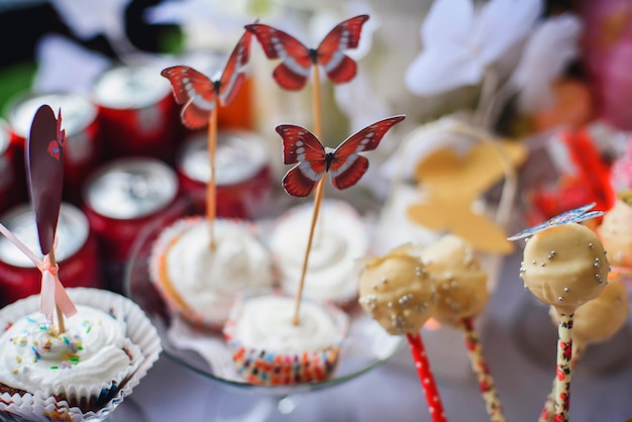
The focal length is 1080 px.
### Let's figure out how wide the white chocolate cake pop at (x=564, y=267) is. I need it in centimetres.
My estimate is 3.6 centimetres.

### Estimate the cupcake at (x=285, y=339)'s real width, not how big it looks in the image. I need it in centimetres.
About 5.7 centimetres across.

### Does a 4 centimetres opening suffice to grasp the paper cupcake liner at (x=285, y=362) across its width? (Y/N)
N

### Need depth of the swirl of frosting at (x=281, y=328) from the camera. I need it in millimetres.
I'd say 529 millimetres.

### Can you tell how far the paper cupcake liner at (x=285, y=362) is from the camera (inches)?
About 20.3 inches from the camera.

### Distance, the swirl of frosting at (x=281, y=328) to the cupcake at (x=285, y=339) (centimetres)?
approx 0.7 centimetres

